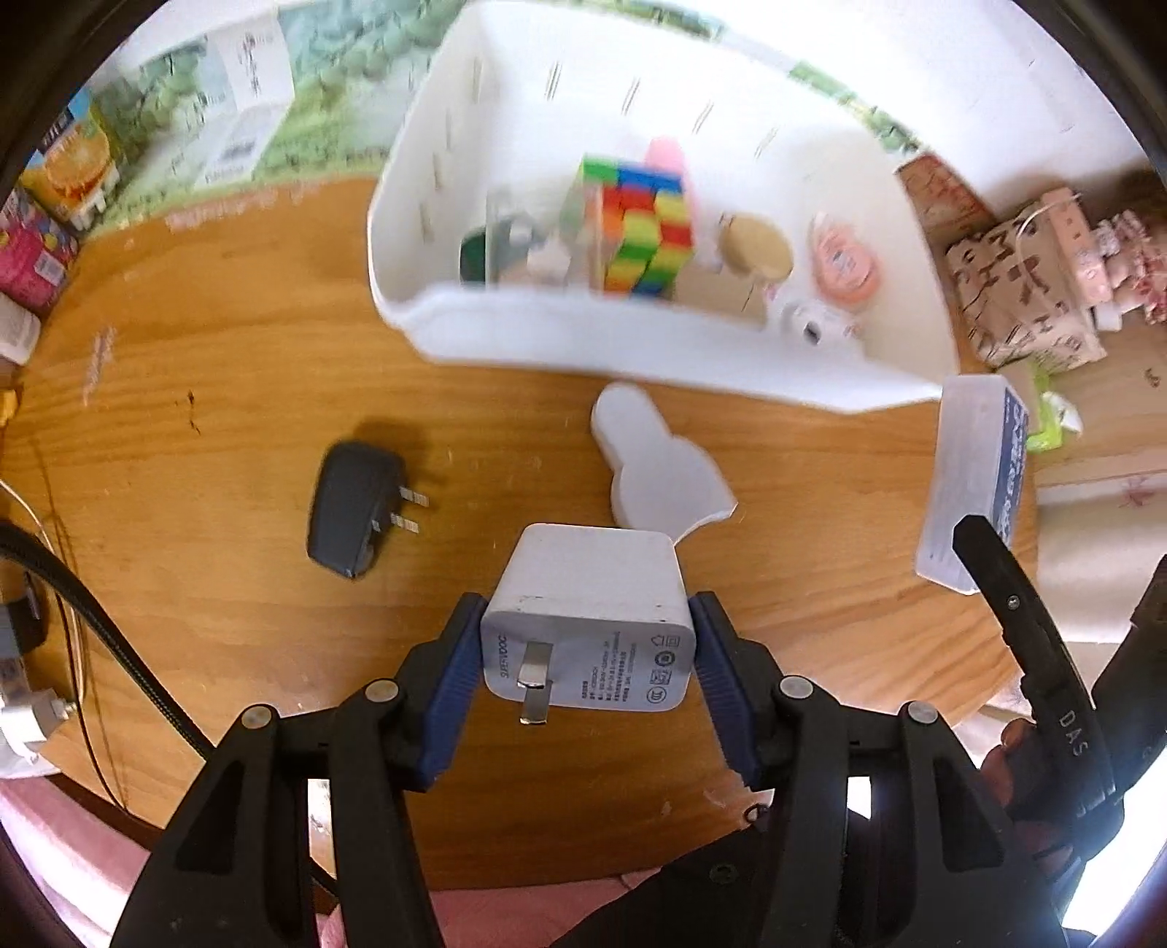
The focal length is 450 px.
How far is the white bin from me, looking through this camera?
0.187 meters
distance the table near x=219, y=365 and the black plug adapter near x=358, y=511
0.130 meters
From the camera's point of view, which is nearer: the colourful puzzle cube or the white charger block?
The white charger block
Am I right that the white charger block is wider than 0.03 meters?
Yes
